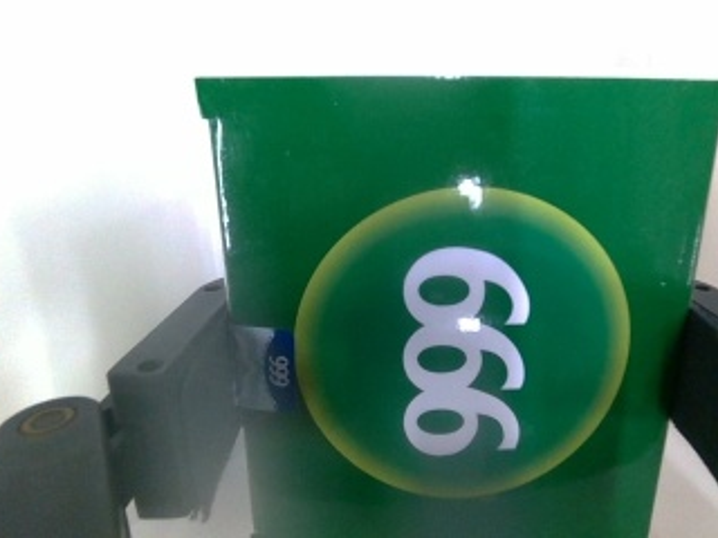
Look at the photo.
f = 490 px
the green box near column 458, row 303 depth (from camera) (centimeters): 7.3
pixel column 160, row 442 to the green box near column 458, row 303 straight line (centimeters): 4.6
estimated depth of pixel column 102, row 344 (centimeters): 20.7
lens-to-pixel column 431, row 162 distance (centimeters): 6.9
pixel column 261, row 373 depth from viewpoint (centimeters): 8.2
pixel column 580, row 261 z distance from camera (centimeters): 7.0
lens-to-pixel column 160, row 442 distance (centimeters): 6.9
estimated depth of pixel column 330, row 420 (centimeters): 8.1
